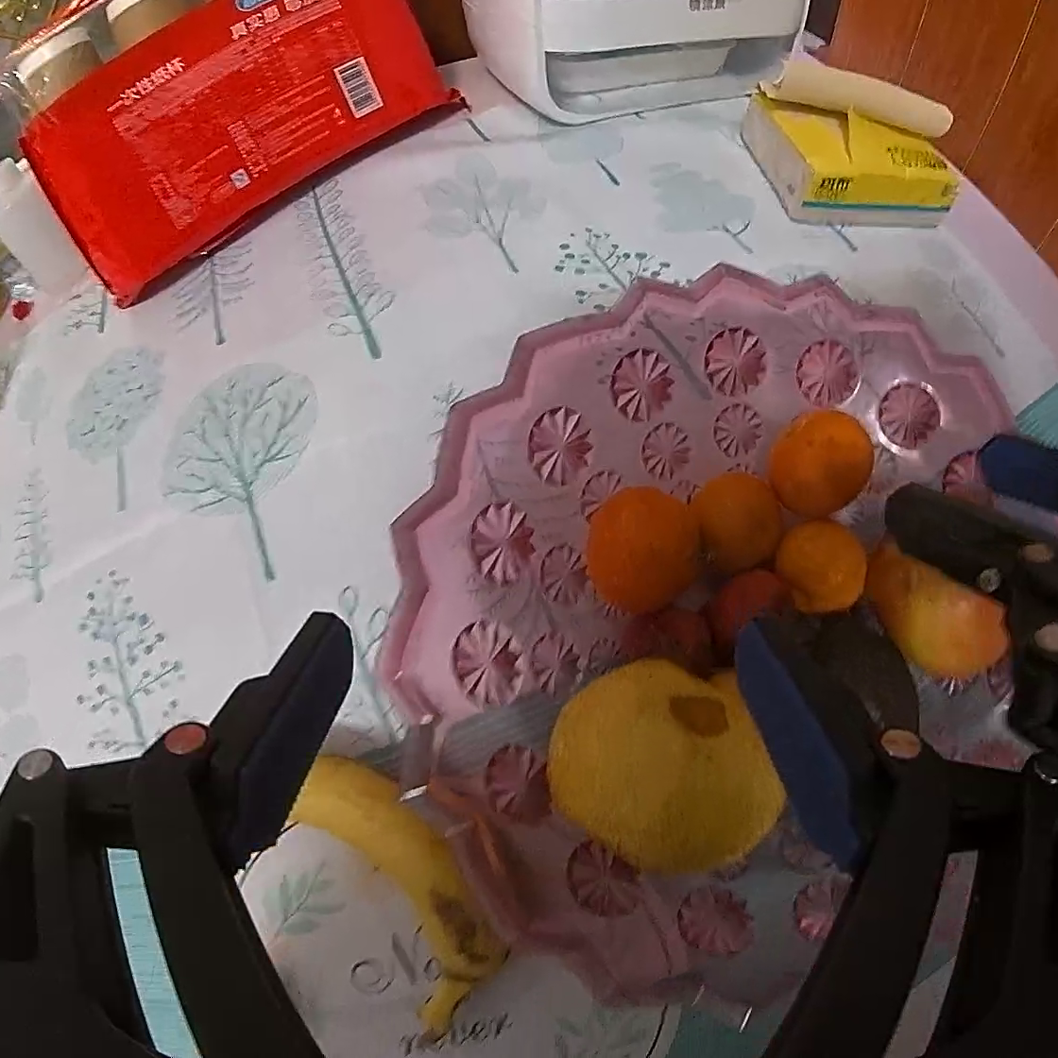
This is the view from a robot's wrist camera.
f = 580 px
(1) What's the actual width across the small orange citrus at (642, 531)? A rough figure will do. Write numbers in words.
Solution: four centimetres
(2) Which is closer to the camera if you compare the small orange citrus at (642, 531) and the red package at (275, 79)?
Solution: the small orange citrus
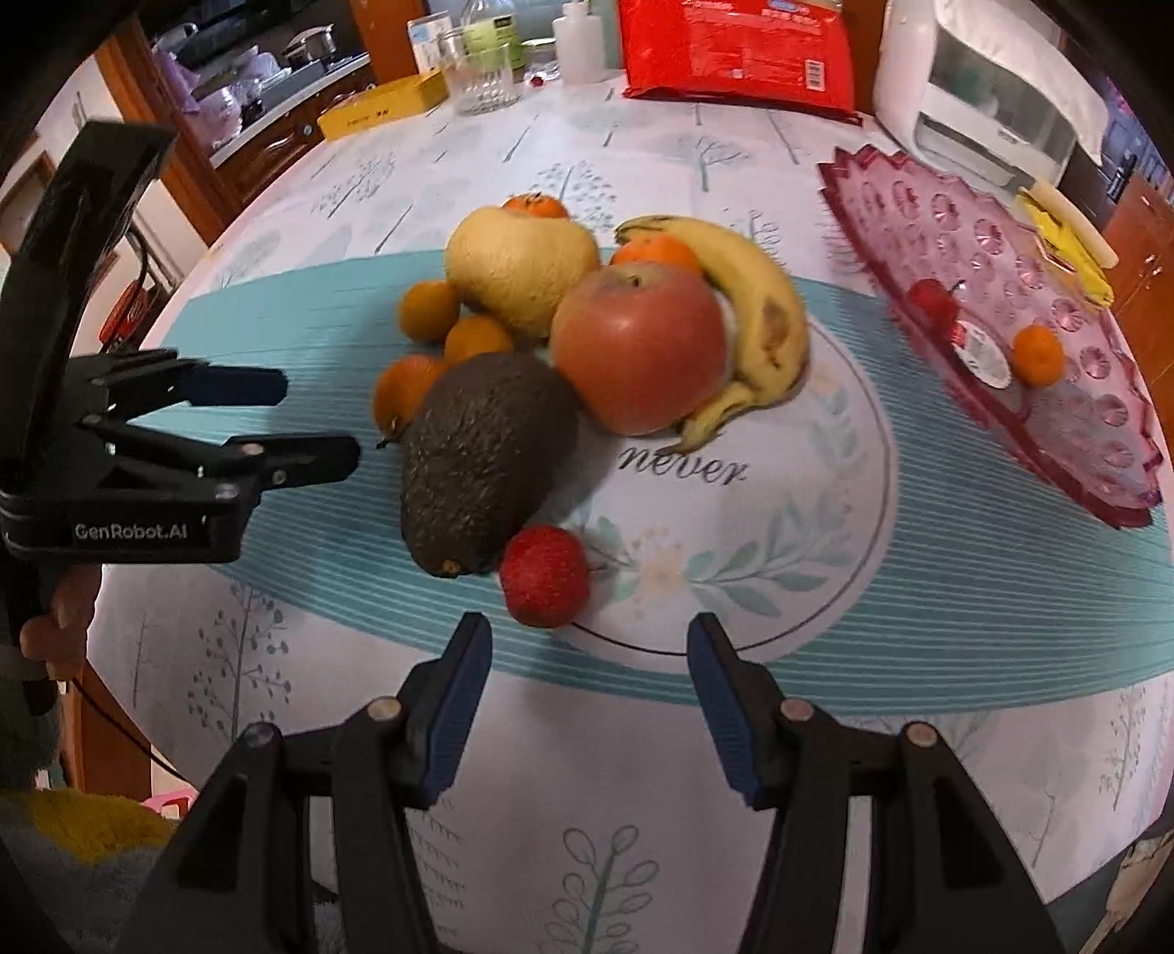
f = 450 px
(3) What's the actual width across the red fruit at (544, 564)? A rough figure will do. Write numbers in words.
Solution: three centimetres
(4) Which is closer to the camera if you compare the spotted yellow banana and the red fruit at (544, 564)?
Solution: the red fruit
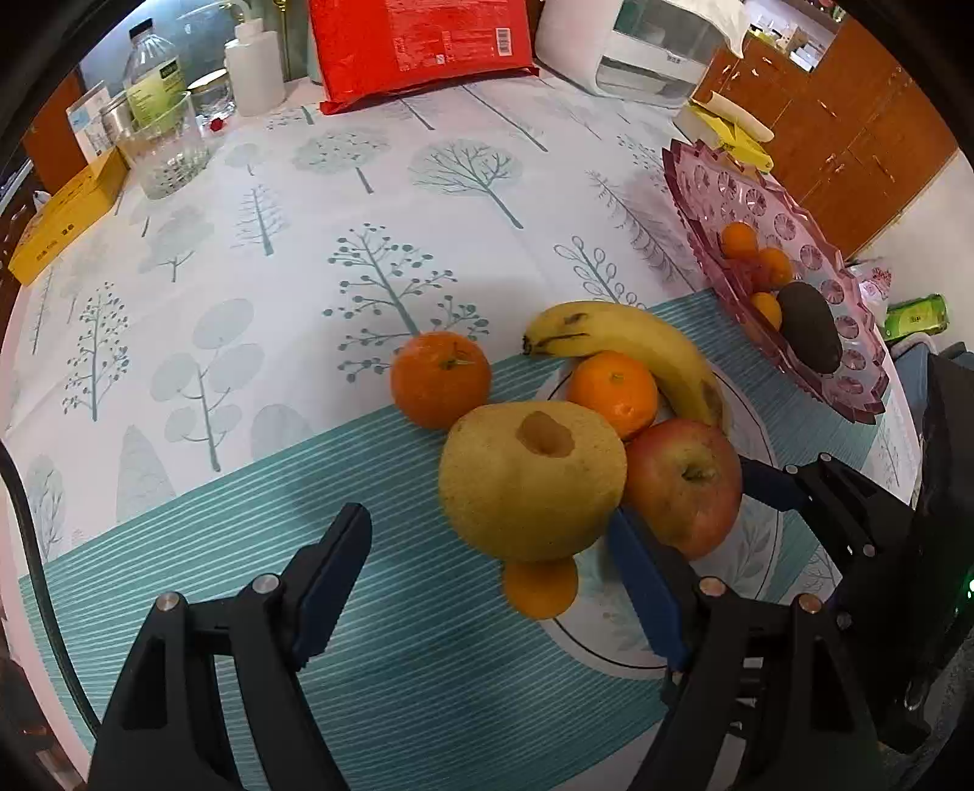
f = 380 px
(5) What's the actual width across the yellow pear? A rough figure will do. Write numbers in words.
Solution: seven centimetres
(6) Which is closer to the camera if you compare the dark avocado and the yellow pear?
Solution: the yellow pear
